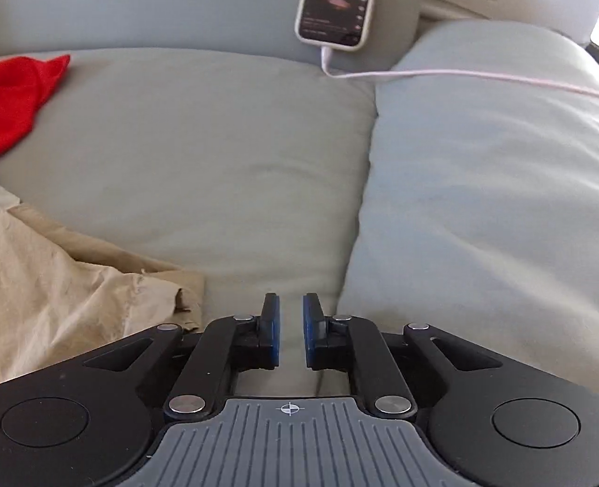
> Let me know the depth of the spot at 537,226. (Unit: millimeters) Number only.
182
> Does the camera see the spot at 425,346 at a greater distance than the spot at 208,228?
nope
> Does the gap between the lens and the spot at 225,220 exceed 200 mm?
yep
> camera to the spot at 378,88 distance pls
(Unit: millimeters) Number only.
372
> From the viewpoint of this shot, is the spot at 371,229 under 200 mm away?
nope
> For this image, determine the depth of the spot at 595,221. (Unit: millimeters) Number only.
168
